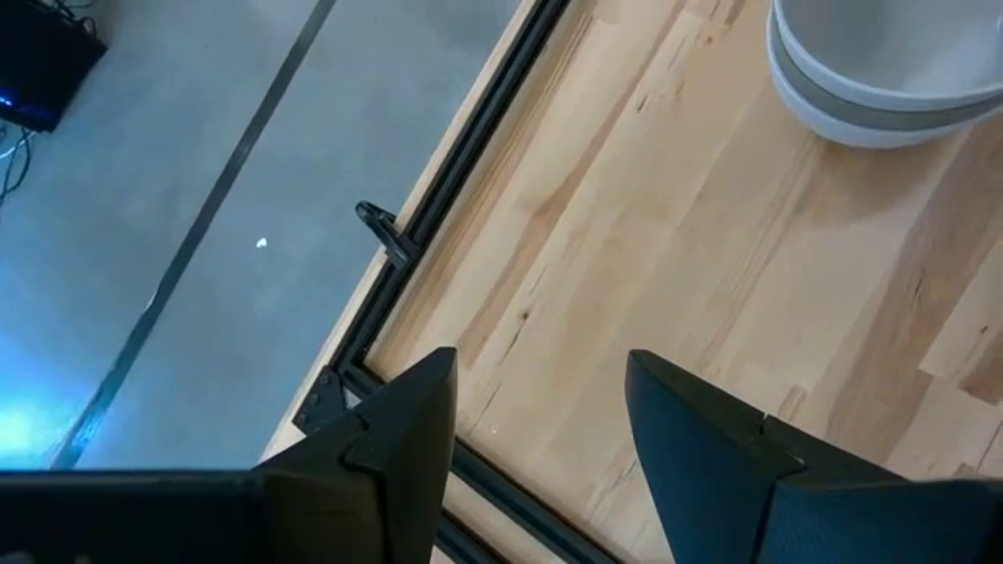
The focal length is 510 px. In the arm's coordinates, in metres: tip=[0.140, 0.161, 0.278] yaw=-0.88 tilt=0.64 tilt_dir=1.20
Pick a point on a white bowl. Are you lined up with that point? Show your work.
White bowl: at (903, 55)
Where the gripper would land, going straight down: (654, 383)
Gap right in the picture: about 0.172 m
Gap up in the picture: about 0.208 m
Picture right, in the arm's axes = (cos(yaw), sin(yaw)) = (cos(-0.88), sin(-0.88)) = (0.637, -0.771)
Picture up, in the arm's axes = (-sin(yaw), cos(yaw)) = (0.771, 0.637)
Move = gap right * picture right + gap up * picture up = 0.172 * (0.637, -0.771) + 0.208 * (0.771, 0.637) = (0.270, 0.000) m
Target = tip + move = (0.140, 0.161) + (0.270, 0.000) = (0.410, 0.161) m
Length of the move = sqrt(0.270^2 + 0.000^2) = 0.270 m
Lined up (within 0.02 m)? 0.270 >= 0.02, so no
